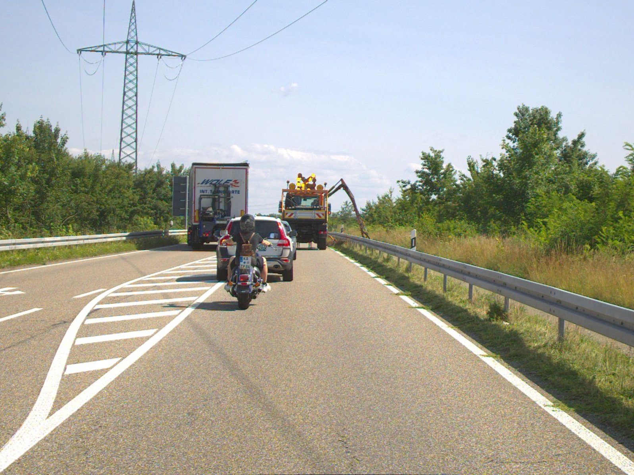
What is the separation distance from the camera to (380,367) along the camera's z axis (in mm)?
13905

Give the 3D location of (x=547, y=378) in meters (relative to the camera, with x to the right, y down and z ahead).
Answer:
(2.21, 1.34, 13.01)

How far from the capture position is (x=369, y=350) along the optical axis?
51.2 ft

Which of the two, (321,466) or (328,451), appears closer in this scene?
(321,466)

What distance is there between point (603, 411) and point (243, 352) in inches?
224

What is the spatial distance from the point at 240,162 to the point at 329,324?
4331 cm

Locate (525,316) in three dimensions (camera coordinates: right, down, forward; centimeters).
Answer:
(292, 109, 1902)

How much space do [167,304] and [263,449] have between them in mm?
14383

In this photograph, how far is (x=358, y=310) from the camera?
880 inches

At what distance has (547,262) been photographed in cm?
3398

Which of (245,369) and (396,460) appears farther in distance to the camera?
(245,369)

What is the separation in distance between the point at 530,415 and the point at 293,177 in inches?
2047

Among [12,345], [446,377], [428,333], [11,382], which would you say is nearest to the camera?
[11,382]

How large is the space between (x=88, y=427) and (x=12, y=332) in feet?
26.0

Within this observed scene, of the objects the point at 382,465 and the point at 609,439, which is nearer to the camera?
the point at 382,465

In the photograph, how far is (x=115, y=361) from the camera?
557 inches

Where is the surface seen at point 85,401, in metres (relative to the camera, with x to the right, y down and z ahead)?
(-1.90, 1.35, 11.21)

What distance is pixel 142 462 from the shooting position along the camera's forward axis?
8.44 meters

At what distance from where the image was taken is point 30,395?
11.5 m

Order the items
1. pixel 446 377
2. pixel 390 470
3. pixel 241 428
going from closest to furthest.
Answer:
pixel 390 470 < pixel 241 428 < pixel 446 377

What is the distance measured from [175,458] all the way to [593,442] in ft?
9.56

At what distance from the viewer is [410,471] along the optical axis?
8221mm

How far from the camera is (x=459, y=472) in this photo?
8.25 metres
